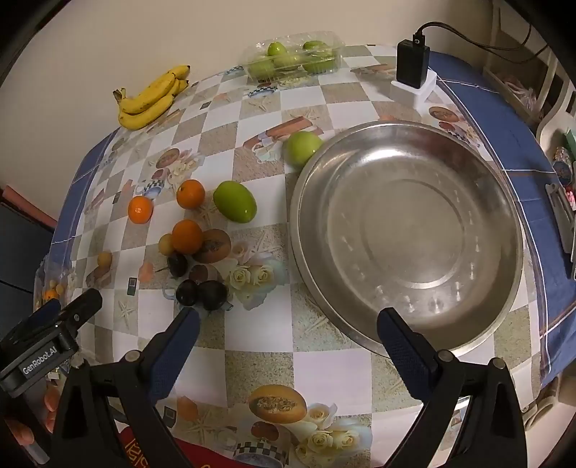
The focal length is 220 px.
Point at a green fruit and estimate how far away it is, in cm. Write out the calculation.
Position in the image: (234, 200)
Edges: (224, 216), (246, 188)
Apparent span = sqrt((246 - 224)**2 + (216 - 188)**2) = 36 px
Real span ~ 3.6 cm
Distance from the camera = focal length * real span / apparent span = 220 * 3.6 / 36 = 22.0 cm
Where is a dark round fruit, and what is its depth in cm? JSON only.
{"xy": [187, 293], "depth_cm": 19.5}
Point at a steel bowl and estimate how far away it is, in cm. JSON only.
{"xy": [400, 218], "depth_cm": 19.0}
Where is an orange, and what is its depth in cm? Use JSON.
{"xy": [190, 194], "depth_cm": 23.0}
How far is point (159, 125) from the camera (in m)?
0.363
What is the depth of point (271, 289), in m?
0.198
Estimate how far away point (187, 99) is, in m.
0.374
